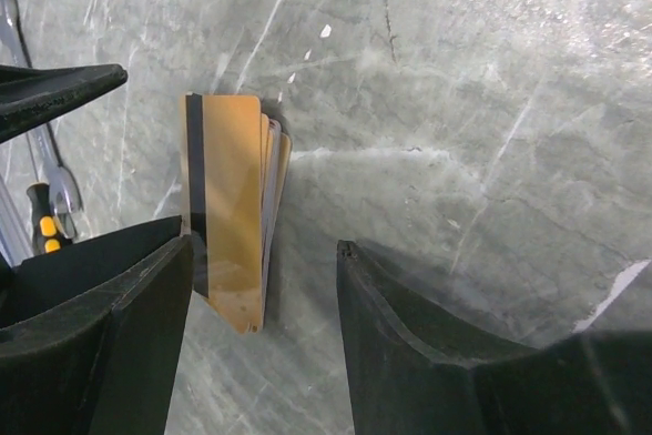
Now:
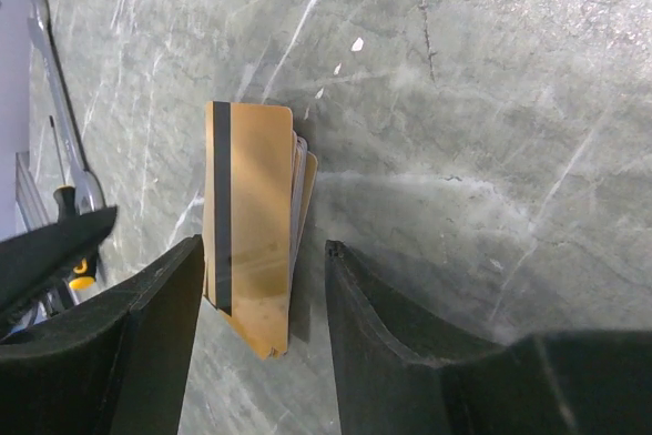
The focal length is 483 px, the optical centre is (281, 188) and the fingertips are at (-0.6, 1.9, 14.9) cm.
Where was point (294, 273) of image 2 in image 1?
[270, 251]
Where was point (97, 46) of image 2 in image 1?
[69, 41]
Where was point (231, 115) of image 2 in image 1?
[203, 108]
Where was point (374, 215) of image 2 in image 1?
[344, 188]
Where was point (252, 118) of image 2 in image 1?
[223, 109]
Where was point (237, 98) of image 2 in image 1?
[212, 87]
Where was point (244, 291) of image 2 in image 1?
[221, 273]
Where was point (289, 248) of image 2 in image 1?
[265, 229]
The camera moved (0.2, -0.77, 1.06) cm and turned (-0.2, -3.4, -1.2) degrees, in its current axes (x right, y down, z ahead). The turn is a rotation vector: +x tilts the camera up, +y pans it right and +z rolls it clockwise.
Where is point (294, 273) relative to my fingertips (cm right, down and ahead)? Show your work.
Same point in image 1: (270, 251)
Lens distortion: small
With the camera's turn undone = (270, 251) rotated by (0.2, 3.4, 1.2) degrees = (297, 249)
Shift in y = 249 - 273 = -24 px
Pixels from centre = 249 - 188 = 61 px
Depth = (focal length * move down - pixels from centre * move ahead) / shift = (483 * (-0.77) - 61 * 1.06) / (-24) = (-371.91 - 64.66) / (-24) = -436.57 / (-24) = 18.2 cm
Right of the camera = (x - centre x) * depth / focal length = (294 - 281) * 18.2 / 483 = 0.5 cm
Down from the camera = (y - centre y) * depth / focal length = (273 - 188) * 18.2 / 483 = 3.2 cm
From the fingertips = (right, down, depth) - fingertips = (0.5, 3.2, 18.2) - (-0.6, 1.9, 14.9) = (1.1, 1.3, 3.3) cm
If I closed now, would that point be between the fingertips? no
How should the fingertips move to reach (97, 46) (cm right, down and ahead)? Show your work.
Same point in image 1: (69, 41)
Lens distortion: small
With the camera's turn undone = (69, 41) rotated by (0.2, 3.4, 1.2) degrees = (105, 39)
Shift in x = 105 - 97 = 8 px, too small to triangulate
Depth ~ 31.3 cm
Right of the camera = (x - centre x) * depth / focal length = (97 - 281) * 31.3 / 483 = -11.9 cm
Down from the camera = (y - centre y) * depth / focal length = (46 - 188) * 31.3 / 483 = -9.2 cm
From the fingertips = (right, down, depth) - fingertips = (-11.9, -9.2, 31.3) - (-0.6, 1.9, 14.9) = (-11.3, -11.1, 16.4) cm
If I closed now, would that point be between the fingertips? no
